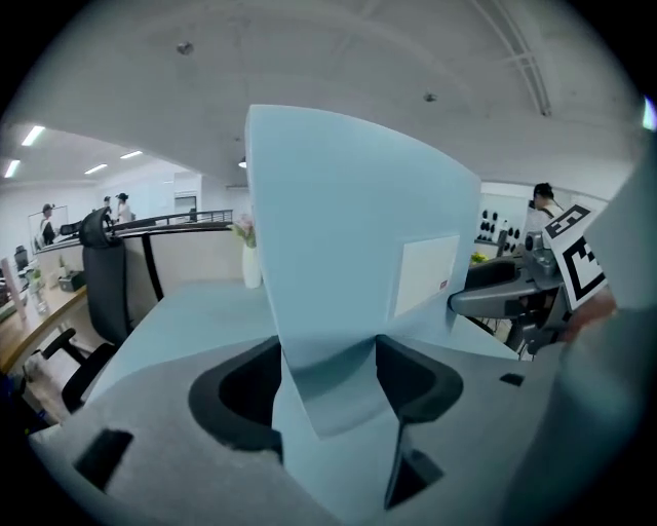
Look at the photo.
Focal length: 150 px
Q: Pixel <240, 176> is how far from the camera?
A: 573.2 centimetres
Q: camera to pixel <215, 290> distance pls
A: 56.5 centimetres
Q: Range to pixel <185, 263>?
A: 57.4 centimetres
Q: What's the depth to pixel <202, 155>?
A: 308.0 centimetres
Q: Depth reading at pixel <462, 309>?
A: 12.7 centimetres
